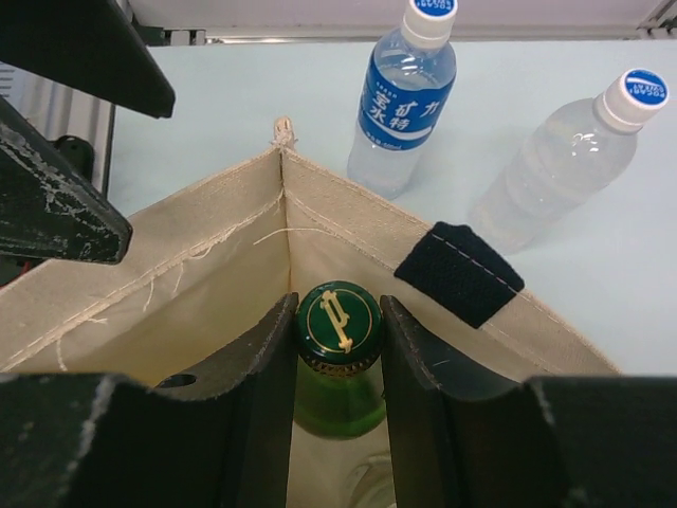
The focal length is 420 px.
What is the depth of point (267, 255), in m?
0.20
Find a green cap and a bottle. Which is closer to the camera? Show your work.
Green cap: at (340, 314), depth ≈ 11.7 cm
Bottle: at (584, 145), depth ≈ 26.6 cm
Compare the depths: 11.7 < 26.6
Closer: green cap
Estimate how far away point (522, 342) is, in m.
0.13
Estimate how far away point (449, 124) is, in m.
0.46
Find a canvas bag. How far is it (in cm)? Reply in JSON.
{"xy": [273, 227], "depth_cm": 18.1}
